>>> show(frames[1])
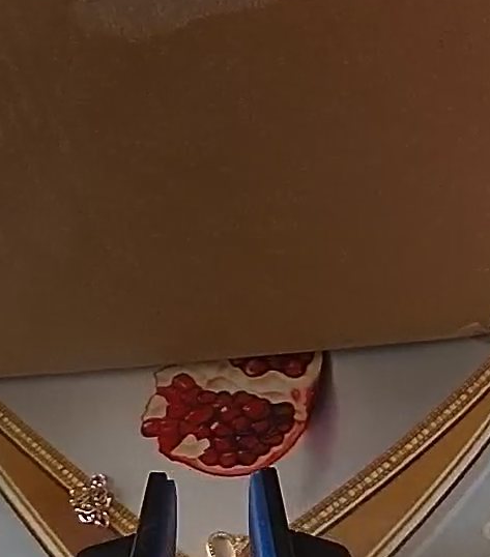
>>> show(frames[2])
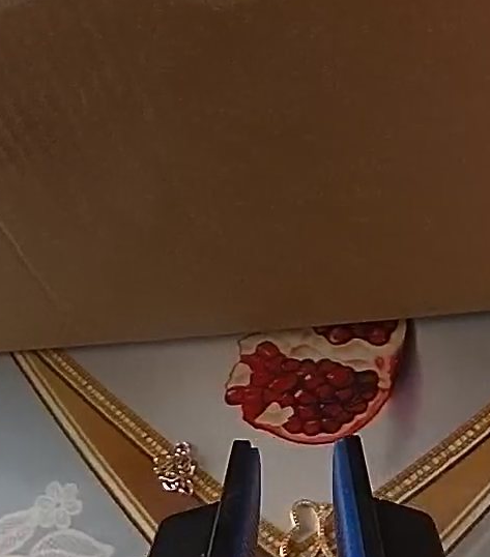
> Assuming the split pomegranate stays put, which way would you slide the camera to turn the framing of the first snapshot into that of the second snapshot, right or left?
left
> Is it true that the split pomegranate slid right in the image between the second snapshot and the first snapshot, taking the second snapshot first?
no
